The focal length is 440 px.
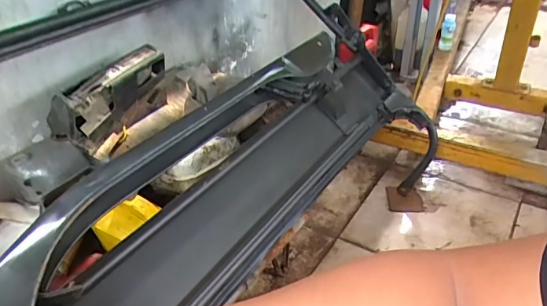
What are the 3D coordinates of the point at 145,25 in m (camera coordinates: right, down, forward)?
(-0.265, -0.265, 0.920)

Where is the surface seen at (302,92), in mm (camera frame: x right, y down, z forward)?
(57, -117, 852)

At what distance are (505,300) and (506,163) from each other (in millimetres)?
1031

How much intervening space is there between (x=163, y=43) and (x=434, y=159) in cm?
87.1

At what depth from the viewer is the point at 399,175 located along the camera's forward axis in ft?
4.554

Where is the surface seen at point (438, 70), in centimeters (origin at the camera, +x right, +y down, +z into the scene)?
(64.9, -32.5, 173.3)

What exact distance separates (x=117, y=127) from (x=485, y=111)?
4.565 feet

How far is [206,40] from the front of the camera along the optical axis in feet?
3.439

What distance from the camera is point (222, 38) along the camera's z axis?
3.614 feet

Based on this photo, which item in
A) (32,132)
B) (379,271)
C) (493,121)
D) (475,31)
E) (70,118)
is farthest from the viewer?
(475,31)

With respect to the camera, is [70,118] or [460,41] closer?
[70,118]

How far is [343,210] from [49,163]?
79.0 centimetres

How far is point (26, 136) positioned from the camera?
2.606 ft

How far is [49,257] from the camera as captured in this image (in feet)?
1.663

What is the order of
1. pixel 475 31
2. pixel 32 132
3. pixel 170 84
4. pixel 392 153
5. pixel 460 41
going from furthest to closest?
1. pixel 475 31
2. pixel 460 41
3. pixel 392 153
4. pixel 170 84
5. pixel 32 132

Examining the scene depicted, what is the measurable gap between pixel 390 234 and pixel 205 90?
678 millimetres

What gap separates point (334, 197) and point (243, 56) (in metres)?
0.495

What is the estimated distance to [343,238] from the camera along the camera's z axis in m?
1.189

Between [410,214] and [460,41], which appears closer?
[410,214]

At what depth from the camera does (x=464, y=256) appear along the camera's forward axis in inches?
13.13

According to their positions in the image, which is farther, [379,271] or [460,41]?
[460,41]

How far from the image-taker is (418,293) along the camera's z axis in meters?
0.321

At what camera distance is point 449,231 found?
1217mm
